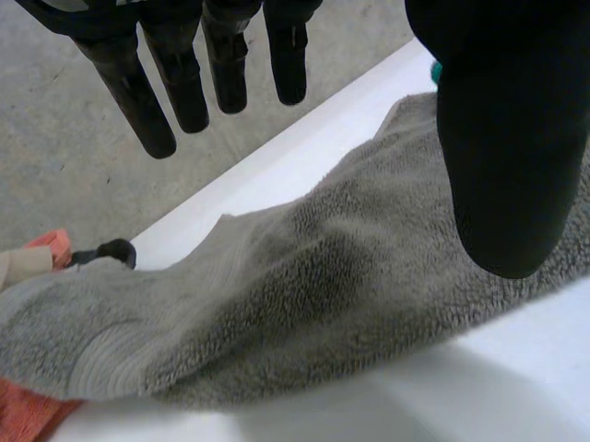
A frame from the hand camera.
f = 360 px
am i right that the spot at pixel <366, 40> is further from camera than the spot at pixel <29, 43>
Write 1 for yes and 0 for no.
1

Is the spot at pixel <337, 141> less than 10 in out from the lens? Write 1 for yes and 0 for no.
0

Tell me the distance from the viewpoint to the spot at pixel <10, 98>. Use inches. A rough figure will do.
20 in

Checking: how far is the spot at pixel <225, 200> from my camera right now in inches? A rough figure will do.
20 in

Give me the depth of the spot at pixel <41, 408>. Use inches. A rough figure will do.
9 in

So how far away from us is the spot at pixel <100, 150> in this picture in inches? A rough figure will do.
23 in

